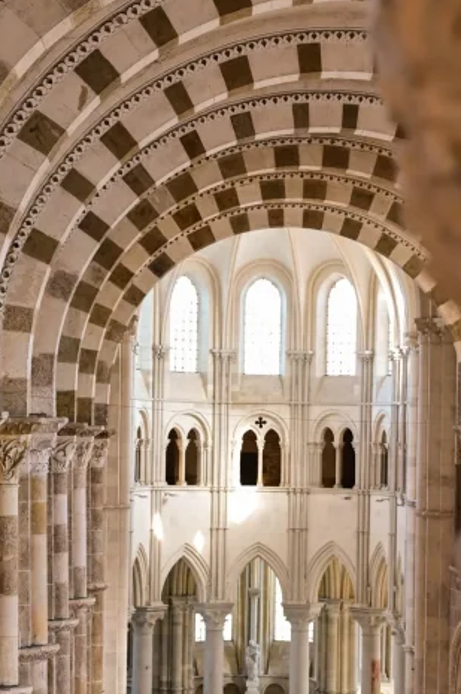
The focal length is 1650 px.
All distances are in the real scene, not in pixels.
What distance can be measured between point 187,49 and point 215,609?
22.6 m

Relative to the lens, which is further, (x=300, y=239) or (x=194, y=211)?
(x=300, y=239)

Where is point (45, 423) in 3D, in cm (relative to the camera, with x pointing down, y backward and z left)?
(68, -1496, 165)

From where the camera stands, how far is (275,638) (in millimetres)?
38481

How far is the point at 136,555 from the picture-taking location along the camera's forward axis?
35.4m

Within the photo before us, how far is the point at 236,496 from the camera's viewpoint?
36611 millimetres

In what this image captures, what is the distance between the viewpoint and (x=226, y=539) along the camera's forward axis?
36315 millimetres

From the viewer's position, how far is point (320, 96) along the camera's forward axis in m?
17.6

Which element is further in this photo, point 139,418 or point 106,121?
point 139,418

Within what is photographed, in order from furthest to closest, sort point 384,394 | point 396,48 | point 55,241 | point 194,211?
point 384,394 > point 194,211 > point 55,241 > point 396,48

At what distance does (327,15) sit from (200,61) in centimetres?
128

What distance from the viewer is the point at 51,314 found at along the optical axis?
15978 millimetres

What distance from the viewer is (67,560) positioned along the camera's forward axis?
18.5m

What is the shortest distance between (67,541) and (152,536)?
1745 cm

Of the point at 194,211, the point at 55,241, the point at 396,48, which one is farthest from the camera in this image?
the point at 194,211

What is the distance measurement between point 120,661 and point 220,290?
12732 millimetres

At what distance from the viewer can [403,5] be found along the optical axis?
215cm

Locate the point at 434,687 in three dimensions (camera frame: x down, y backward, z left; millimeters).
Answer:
(4788, -23380, -2881)

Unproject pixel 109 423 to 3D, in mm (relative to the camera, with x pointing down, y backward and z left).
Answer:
(1132, -24919, 1800)

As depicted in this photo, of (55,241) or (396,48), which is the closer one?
(396,48)

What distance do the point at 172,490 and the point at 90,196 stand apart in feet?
73.4

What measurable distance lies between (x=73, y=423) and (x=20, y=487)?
9.81ft

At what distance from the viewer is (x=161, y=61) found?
14.3 meters
